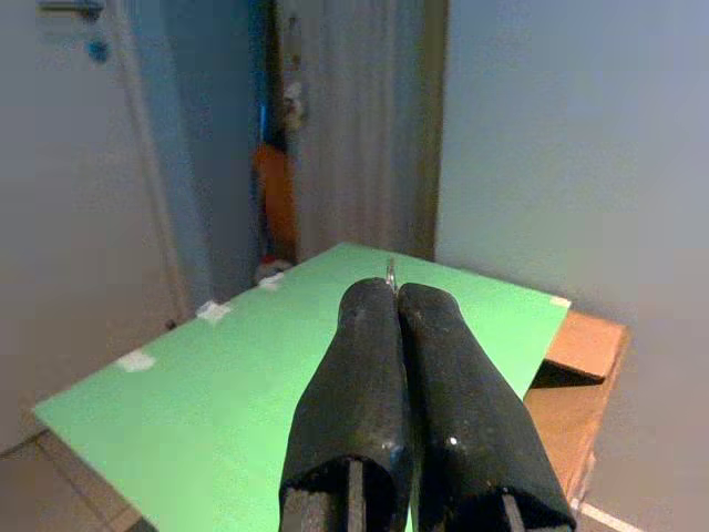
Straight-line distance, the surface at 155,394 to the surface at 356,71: 28.8 inches.
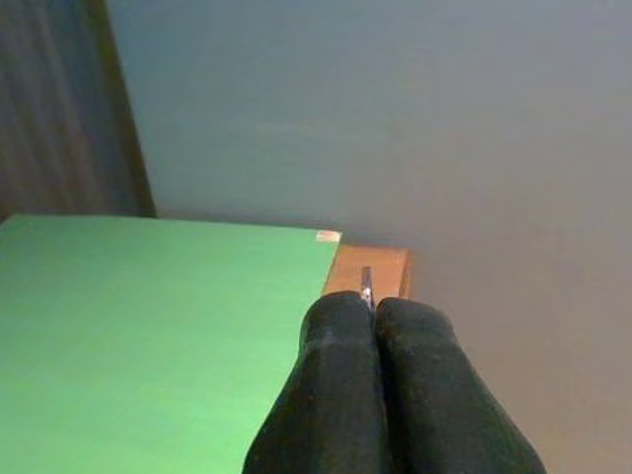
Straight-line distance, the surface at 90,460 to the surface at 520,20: 20.6 inches.
